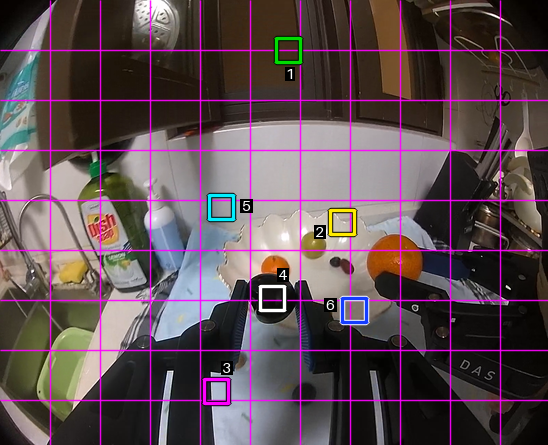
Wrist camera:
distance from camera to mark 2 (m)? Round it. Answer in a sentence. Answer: From the look of it, mark 2 is 0.41 meters from the camera.
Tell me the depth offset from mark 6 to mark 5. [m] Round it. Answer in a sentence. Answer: Seen from the camera, mark 5 lies further off than mark 6 by about 0.15 meters.
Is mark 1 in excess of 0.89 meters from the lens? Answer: No
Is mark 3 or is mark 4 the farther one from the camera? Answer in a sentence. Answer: Ranking mark 3 and mark 4 by depth, the farther comes out as mark 3.
